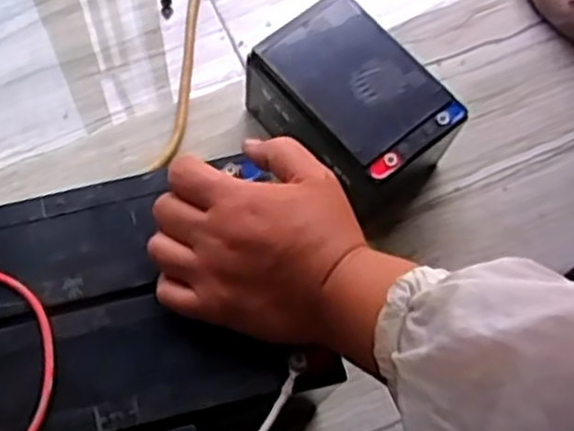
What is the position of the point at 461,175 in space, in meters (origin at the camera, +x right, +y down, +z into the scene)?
(0.149, -0.035, 0.657)

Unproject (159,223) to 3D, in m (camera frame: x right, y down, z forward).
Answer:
(-0.073, 0.005, 0.420)

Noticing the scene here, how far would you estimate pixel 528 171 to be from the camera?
0.66 m

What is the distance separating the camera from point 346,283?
1.272ft

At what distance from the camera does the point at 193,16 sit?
69.6 centimetres

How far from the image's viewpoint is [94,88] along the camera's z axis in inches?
26.21

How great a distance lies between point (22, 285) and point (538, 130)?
1.527ft

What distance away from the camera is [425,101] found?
1.877ft

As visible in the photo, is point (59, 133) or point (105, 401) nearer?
point (105, 401)

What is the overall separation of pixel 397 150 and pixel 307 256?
0.19 m

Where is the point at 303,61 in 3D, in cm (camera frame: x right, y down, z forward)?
(1.2, -11.9, 57.4)

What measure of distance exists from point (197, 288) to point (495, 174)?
348mm

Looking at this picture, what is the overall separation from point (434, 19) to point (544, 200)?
7.81 inches

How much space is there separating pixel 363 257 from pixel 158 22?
393 mm

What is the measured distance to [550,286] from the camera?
301 mm

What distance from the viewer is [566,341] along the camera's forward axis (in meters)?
0.27

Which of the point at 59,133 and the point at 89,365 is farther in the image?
the point at 59,133

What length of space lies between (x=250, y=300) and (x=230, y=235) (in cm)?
3.7

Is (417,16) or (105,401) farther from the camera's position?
(417,16)

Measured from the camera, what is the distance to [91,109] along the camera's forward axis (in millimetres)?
659

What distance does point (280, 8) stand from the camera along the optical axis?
0.71 metres
